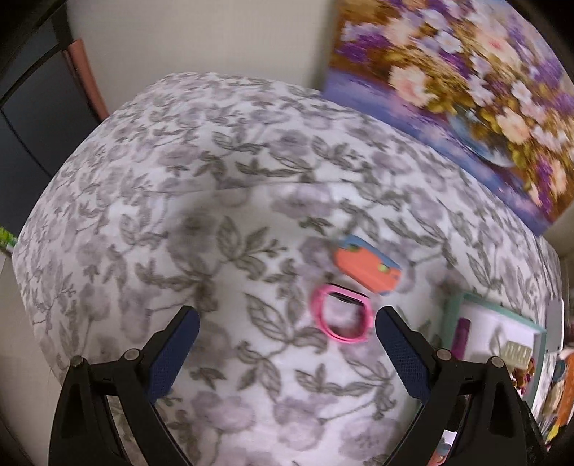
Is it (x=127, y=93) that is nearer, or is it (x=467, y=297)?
(x=467, y=297)

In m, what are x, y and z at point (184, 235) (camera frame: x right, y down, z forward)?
(-0.116, 0.002, 0.234)

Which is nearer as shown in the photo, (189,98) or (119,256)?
(119,256)

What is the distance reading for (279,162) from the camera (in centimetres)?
28.7

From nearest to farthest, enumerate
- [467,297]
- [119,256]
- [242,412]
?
[242,412] → [467,297] → [119,256]

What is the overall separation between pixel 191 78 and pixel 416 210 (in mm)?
591

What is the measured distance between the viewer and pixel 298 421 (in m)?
0.151

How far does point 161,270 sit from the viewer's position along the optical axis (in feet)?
0.704

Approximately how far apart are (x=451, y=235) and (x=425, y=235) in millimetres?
50

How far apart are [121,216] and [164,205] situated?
76 mm

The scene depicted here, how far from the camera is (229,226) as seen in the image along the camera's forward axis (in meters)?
0.241

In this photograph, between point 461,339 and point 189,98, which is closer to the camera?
point 461,339

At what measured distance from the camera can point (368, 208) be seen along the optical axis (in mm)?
257

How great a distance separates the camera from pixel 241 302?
20.4 cm

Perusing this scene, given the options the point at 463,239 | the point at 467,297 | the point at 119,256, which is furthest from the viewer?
the point at 463,239

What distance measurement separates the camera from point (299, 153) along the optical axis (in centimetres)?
29.5

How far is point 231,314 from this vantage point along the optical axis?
0.652 feet

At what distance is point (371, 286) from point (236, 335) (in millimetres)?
138

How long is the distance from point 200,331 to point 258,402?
0.291ft

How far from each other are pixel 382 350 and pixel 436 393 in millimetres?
164

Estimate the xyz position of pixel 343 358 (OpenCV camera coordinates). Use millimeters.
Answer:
(54, 119, 181)

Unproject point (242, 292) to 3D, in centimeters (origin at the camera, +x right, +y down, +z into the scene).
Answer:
(-4.3, 5.8, 20.9)

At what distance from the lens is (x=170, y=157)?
11.55 inches
